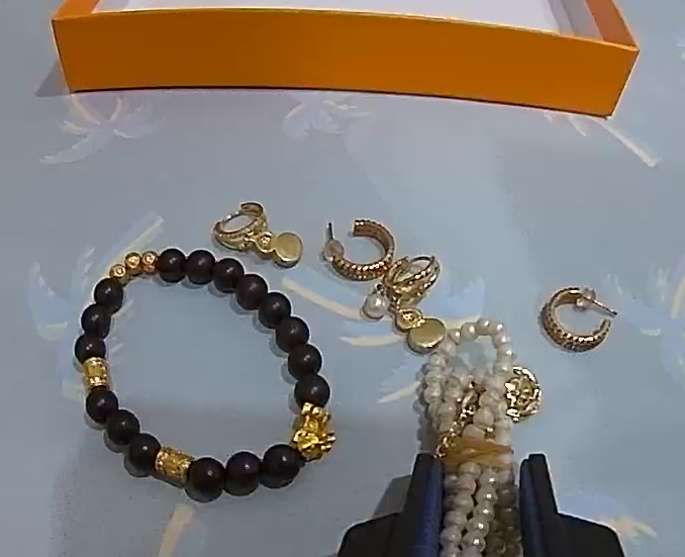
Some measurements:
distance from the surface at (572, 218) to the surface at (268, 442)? They're about 110mm apart.
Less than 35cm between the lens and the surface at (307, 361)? yes
